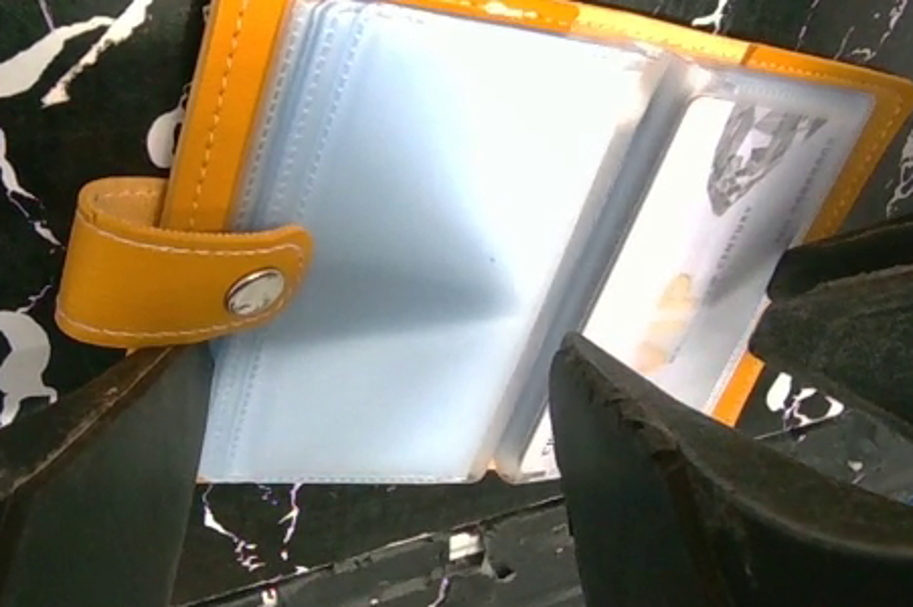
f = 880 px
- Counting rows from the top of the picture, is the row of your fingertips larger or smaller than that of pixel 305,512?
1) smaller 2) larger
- 1) smaller
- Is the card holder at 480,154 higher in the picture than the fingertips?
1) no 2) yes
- 2) yes
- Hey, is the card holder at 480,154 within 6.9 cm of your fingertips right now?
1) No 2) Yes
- 2) Yes
